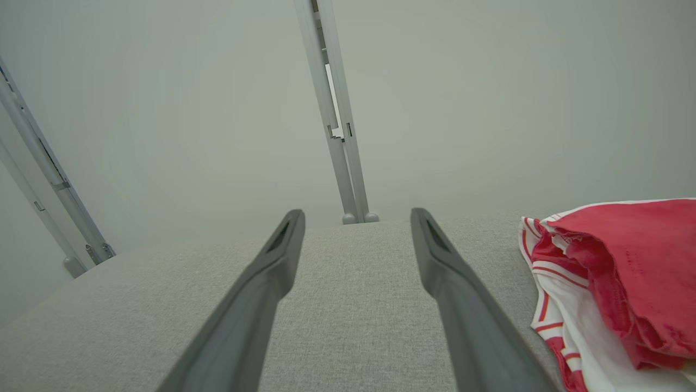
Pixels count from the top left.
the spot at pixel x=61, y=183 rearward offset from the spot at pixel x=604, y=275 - 71 cm
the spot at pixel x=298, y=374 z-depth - 23 cm
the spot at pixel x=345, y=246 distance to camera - 41 cm
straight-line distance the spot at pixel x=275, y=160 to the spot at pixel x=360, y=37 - 39 cm
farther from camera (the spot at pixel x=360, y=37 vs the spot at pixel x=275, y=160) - The spot at pixel x=275, y=160
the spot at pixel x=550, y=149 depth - 63 cm
